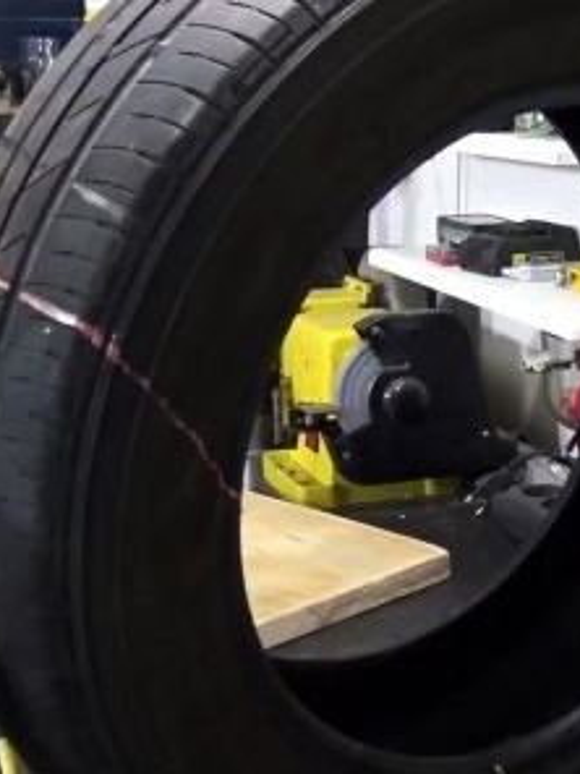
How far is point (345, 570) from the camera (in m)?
1.377
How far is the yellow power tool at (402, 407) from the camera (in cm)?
168.6
